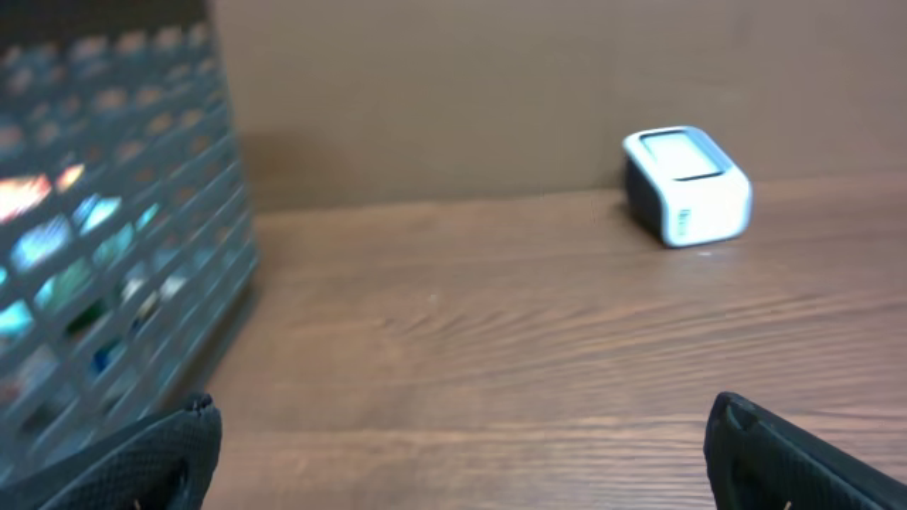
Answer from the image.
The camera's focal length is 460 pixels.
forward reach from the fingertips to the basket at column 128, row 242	162 millimeters.
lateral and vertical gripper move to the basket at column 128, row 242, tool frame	Left 183 millimeters, down 34 millimeters.
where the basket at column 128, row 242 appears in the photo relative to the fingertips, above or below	Above.
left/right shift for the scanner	Right 224 millimeters.
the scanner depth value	443 millimeters.
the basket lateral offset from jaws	Left 183 millimeters.
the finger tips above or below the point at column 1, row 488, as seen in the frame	Above.
